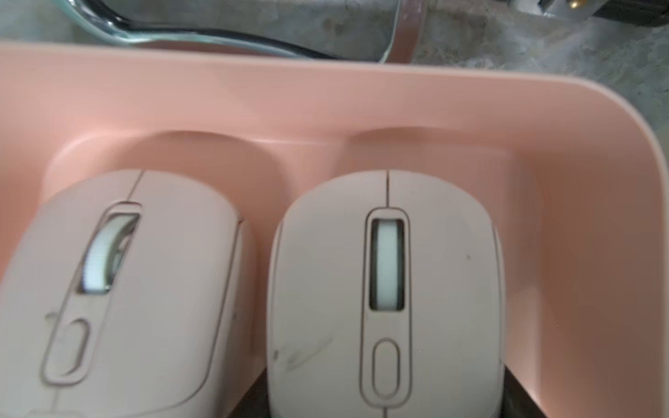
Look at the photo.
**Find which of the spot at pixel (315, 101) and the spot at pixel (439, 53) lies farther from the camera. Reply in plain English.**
The spot at pixel (439, 53) lies farther out.

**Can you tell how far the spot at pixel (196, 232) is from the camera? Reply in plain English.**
It's about 8.6 centimeters away.

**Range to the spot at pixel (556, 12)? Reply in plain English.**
The camera is 9.0 centimeters from the spot at pixel (556, 12).

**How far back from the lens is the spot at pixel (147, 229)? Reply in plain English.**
About 8.5 centimeters from the camera.

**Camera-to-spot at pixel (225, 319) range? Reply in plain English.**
That's 8.4 centimeters.

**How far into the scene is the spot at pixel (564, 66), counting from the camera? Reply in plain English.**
It's roughly 10.2 centimeters from the lens.

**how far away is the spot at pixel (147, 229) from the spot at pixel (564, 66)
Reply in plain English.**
The distance is about 14.3 centimeters.

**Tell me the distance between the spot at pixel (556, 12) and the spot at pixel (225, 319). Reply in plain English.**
Estimated: 13.2 centimeters.

